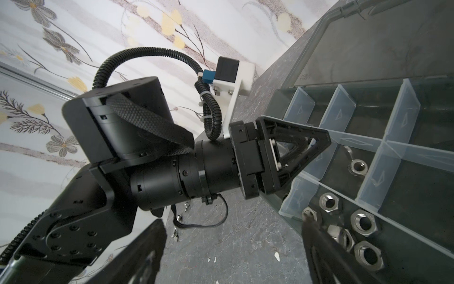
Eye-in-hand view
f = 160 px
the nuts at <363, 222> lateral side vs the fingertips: Right
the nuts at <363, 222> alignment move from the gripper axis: 15 cm to the right; 8 cm down
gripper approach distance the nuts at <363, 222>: 6 cm
